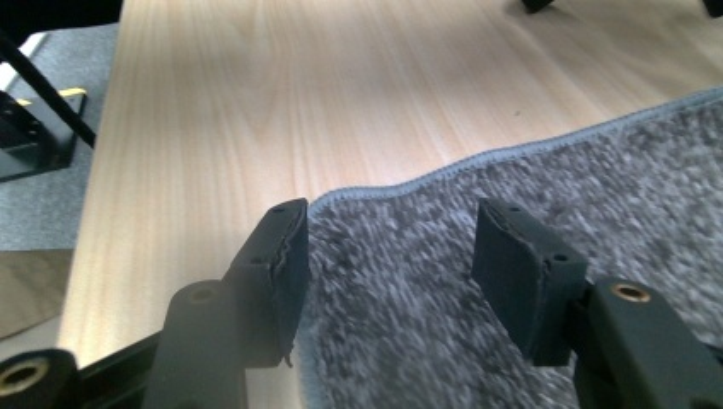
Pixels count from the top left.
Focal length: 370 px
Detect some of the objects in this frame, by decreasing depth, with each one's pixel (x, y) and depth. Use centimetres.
1. black metal stand: [33, 137]; 114.1 cm
2. gray towel: [394, 316]; 11.1 cm

